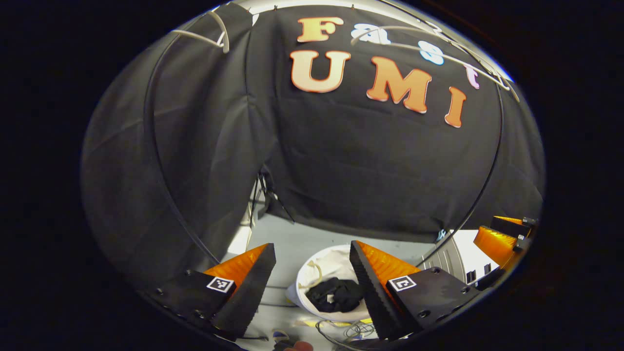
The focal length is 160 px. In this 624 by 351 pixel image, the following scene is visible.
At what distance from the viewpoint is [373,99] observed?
71.9 centimetres

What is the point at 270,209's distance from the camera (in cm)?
125.4

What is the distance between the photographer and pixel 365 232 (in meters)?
1.107

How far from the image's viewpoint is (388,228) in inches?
42.11

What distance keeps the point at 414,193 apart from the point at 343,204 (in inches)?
20.24

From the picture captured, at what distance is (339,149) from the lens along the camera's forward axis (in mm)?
908

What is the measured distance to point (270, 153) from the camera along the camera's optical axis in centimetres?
104.8

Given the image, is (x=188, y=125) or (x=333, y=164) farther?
(x=333, y=164)

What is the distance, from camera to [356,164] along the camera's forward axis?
92.6 centimetres

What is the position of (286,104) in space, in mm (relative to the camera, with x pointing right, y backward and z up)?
(-145, -840, 494)

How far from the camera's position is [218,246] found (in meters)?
0.787

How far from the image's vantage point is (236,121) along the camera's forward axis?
0.769 metres

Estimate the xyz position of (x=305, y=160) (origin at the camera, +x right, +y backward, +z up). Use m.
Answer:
(-0.033, -1.001, 0.118)

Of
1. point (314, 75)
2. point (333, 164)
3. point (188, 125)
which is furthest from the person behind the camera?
point (333, 164)

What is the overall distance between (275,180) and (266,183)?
0.067 m

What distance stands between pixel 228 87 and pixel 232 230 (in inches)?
40.17

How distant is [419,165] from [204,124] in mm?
1224

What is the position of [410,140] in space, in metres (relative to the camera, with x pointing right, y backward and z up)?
(0.586, -0.760, 0.241)

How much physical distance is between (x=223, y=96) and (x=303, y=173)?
29.54 inches

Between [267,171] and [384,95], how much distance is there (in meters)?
0.946

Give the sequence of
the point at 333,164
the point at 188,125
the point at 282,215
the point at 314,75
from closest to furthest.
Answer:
the point at 188,125 → the point at 314,75 → the point at 333,164 → the point at 282,215

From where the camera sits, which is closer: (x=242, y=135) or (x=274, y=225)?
(x=242, y=135)

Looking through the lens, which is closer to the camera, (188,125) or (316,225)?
(188,125)
